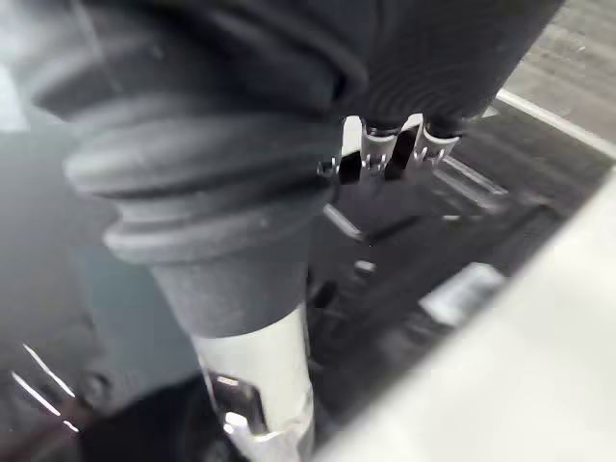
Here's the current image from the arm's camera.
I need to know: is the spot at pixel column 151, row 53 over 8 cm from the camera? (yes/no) No.
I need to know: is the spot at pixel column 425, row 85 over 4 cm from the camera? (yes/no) Yes.
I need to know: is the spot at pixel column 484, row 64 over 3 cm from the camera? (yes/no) Yes.
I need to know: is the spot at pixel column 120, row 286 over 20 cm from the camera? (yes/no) No.
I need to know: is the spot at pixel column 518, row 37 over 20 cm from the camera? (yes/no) No.
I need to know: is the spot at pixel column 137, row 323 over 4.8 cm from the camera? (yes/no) Yes.
